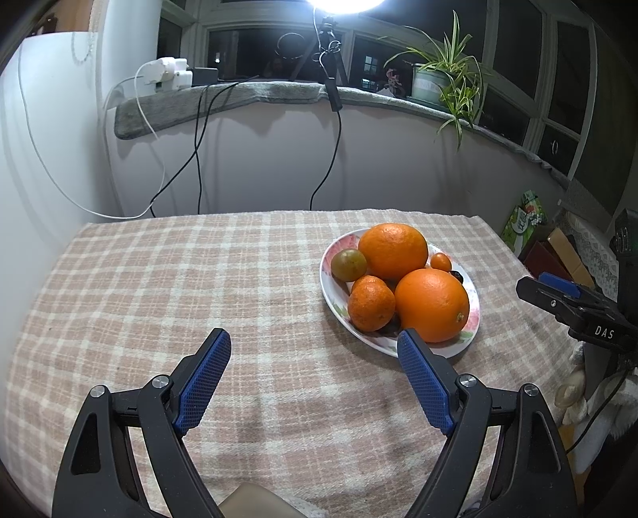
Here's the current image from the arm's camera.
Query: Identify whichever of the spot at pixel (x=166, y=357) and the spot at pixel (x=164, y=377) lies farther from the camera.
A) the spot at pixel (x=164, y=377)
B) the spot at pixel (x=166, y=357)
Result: B)
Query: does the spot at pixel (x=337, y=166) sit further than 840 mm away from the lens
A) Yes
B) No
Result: B)
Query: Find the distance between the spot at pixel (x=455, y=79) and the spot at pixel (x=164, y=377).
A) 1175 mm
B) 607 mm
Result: B)
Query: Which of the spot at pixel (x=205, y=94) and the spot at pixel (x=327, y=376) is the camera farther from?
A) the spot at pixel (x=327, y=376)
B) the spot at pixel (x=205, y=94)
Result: B)
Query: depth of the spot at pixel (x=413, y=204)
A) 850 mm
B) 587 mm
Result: B)
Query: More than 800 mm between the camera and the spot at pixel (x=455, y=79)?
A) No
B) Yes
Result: A)
